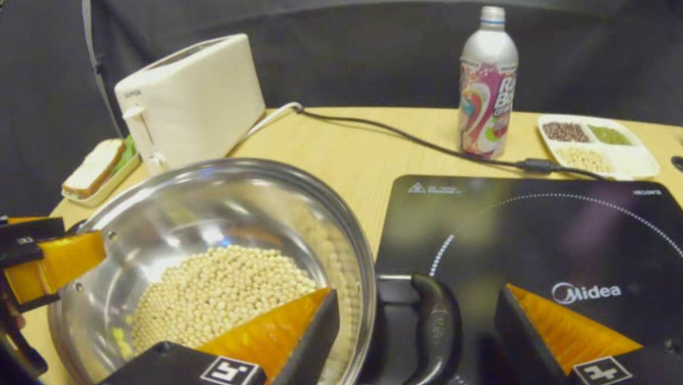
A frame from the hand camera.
Q: Looking at this photo, what's the depth of the spot at pixel [395, 323] (millimeters)?
A: 169
Q: What's nearer the camera in this picture, the spot at pixel [389, 172] or the spot at pixel [607, 250]?
A: spot at pixel [607, 250]
Q: Are the camera and the spot at pixel [147, 210] separated by more than 400 mm?
A: No
Q: What depth does the camera see the spot at pixel [198, 132] at (millimeters)?
A: 370
Q: Identify whichever of the spot at pixel [325, 318] and the spot at pixel [505, 144] lies farther from the camera.
A: spot at pixel [505, 144]
Q: The spot at pixel [395, 323] from the spot at pixel [505, 144], distance (millimeters)?
A: 293
